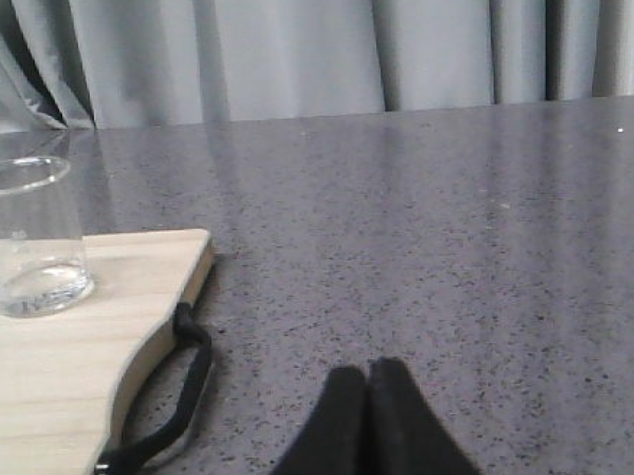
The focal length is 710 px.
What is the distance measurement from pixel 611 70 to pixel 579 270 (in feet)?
1.33

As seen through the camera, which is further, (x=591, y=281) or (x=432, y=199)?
(x=432, y=199)

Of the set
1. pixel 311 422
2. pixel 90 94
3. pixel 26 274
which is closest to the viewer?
pixel 311 422

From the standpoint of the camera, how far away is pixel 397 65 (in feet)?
2.31

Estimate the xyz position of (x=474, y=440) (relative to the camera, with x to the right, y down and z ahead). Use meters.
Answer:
(0.055, 0.071, 0.247)

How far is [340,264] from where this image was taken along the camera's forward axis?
1.271 feet

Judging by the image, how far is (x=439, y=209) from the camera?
1.470 feet

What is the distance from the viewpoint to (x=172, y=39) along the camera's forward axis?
28.03 inches

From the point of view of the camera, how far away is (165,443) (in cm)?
25.0

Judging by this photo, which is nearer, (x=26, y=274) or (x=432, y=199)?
(x=26, y=274)

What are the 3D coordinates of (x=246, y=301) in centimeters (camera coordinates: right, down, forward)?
(-3.5, 3.2, 35.7)

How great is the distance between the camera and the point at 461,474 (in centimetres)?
8.1

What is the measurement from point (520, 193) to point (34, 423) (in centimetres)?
32.5

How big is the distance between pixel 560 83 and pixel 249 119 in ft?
1.04

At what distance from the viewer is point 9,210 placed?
313 mm

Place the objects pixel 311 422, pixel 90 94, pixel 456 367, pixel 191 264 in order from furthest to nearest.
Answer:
1. pixel 90 94
2. pixel 191 264
3. pixel 456 367
4. pixel 311 422

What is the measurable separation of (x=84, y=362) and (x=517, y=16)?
0.53 meters

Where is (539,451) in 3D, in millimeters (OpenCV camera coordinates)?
(76, 73, 239)

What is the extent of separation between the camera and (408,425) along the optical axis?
0.301ft

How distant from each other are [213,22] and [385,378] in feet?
2.16

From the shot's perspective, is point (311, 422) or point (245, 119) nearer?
point (311, 422)

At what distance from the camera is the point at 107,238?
40.4cm

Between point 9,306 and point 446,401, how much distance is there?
0.641ft
